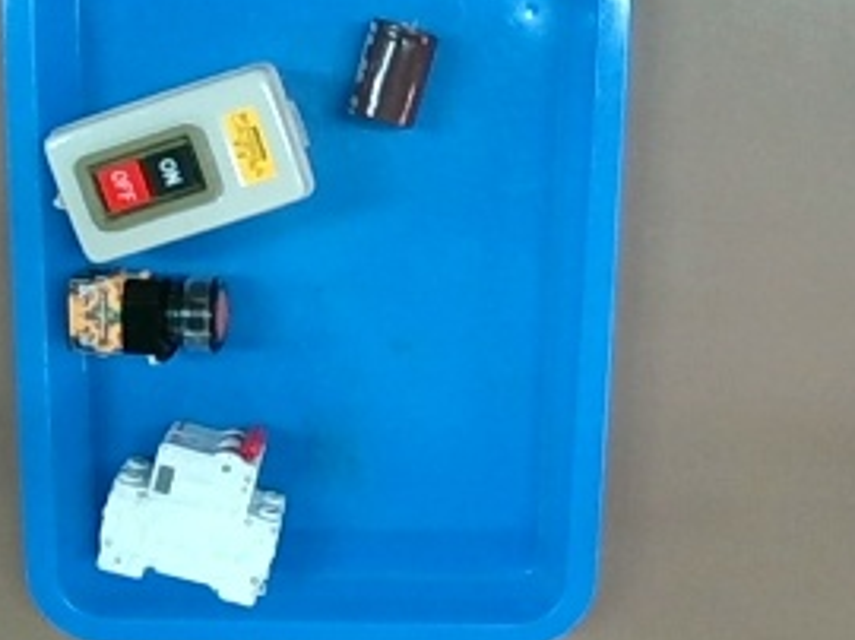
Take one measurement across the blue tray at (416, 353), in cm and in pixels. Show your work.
Real size ≈ 26.1 cm
Edge pixels: (12, 273), (611, 282)
Size in the image = √((611 - 12)² + (282 - 273)²) = 599 px
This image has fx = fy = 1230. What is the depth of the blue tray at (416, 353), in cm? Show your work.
Distance = focal length × real size / size in the image = 1230 × 26.1 / 599 = 53.6 cm
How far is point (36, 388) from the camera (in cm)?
54.3
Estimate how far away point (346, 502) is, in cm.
59.2
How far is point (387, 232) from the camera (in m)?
0.56
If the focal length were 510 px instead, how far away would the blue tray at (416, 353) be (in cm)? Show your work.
Distance = focal length × real size / size in the image = 510 × 26.1 / 599 = 22.2 cm
